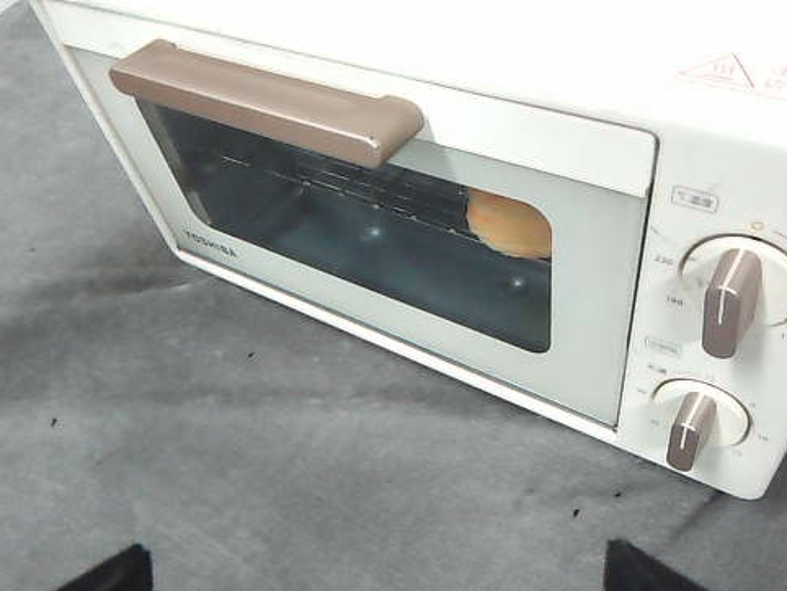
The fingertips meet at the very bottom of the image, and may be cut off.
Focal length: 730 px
As far as I can tell, the handle at pixel (348, 126) is 24.9 cm from the camera.
The TCP must translate sideways to align with the handle at pixel (348, 126), by 1.0 cm left.
